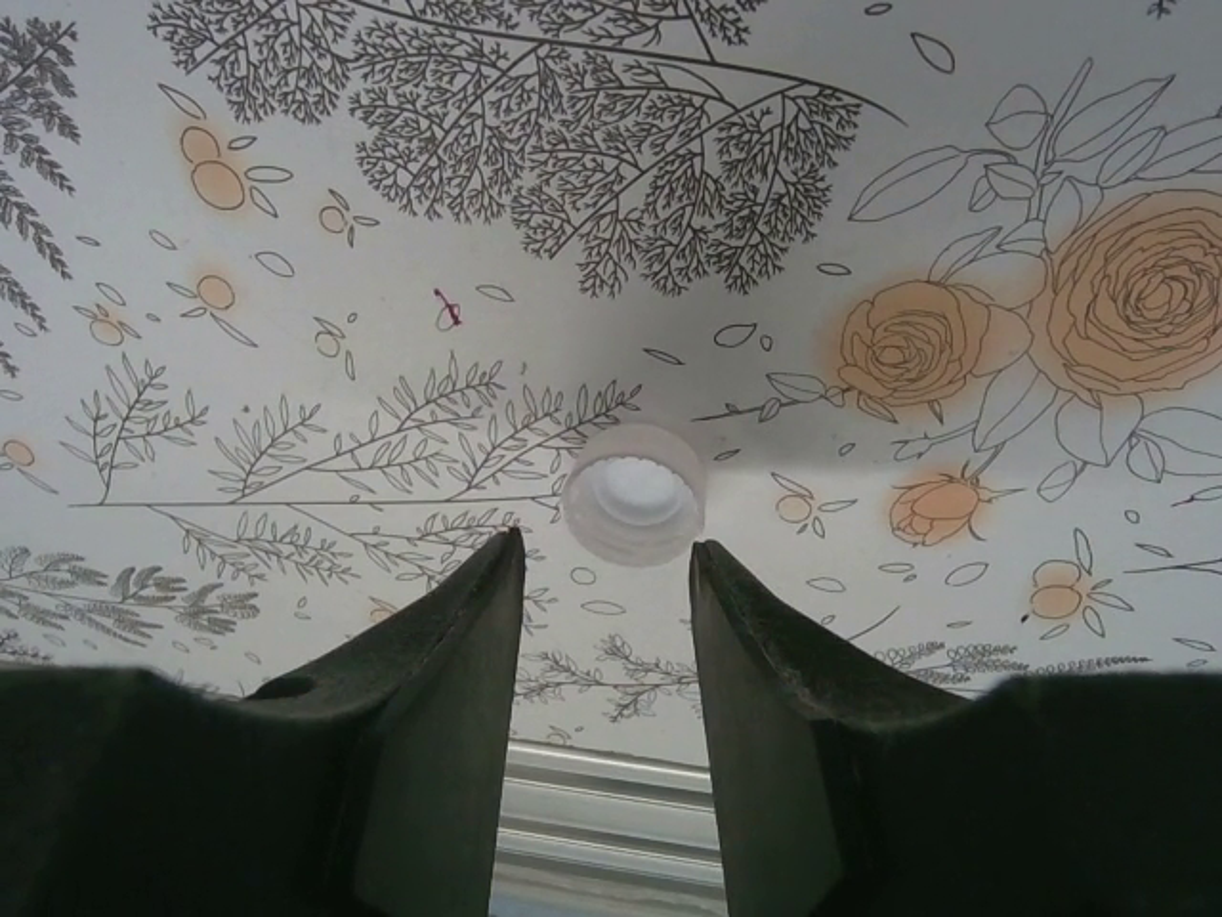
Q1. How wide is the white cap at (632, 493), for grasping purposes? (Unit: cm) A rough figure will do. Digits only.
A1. 3

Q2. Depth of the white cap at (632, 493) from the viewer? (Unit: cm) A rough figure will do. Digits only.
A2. 17

